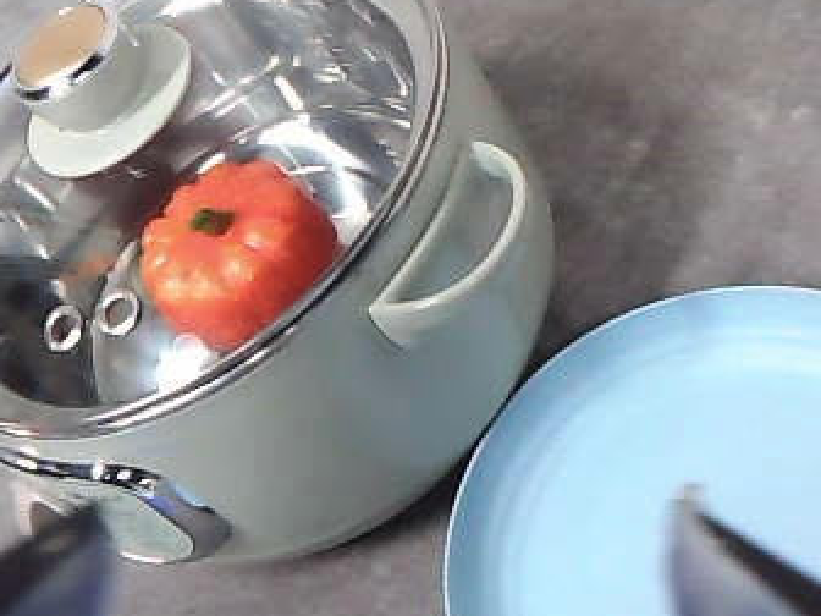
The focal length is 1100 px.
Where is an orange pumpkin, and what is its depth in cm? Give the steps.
Position in the image: (243, 240)
Opposite edges: (164, 318), (295, 187)
Span in the image = √((295 − 164)² + (318 − 187)²) = 185 px
Physical span ≈ 7.3 cm
Distance from the camera = focal length × physical span ÷ span in the image = 1100 × 7.3 ÷ 185 = 43.4 cm
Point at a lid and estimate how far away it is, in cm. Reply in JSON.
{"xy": [282, 45], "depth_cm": 47.8}
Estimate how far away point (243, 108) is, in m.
0.502
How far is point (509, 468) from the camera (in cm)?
42.4
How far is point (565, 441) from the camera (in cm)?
42.7
